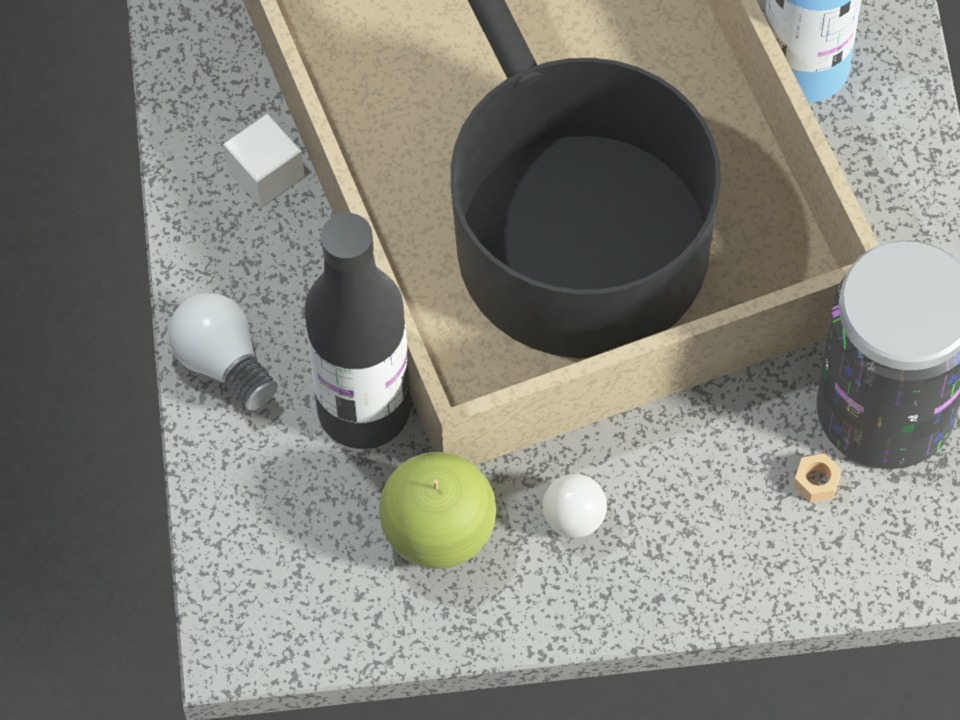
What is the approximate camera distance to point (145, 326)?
2986mm

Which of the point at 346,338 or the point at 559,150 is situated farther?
the point at 559,150

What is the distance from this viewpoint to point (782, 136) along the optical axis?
2.281 metres

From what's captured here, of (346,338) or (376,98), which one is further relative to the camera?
(376,98)

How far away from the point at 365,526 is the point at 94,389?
2.689ft

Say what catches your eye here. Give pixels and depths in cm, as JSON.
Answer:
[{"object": "block", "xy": [264, 160], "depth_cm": 226.0}, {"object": "bottle", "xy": [357, 340], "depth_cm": 207.8}]

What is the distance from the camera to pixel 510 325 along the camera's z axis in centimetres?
222.2

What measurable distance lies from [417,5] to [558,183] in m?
0.169

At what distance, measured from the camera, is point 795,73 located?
7.500 ft

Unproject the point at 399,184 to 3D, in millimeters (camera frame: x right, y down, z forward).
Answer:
(-53, -115, 2290)

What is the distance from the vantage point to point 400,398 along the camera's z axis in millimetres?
2173

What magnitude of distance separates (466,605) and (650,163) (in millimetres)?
332

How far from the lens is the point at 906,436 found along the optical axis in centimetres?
214.9

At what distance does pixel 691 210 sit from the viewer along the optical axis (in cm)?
227.4

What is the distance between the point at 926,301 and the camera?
6.816ft

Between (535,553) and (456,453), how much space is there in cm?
8.0

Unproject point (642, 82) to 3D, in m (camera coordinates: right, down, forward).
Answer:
(0.104, -0.177, 2.224)
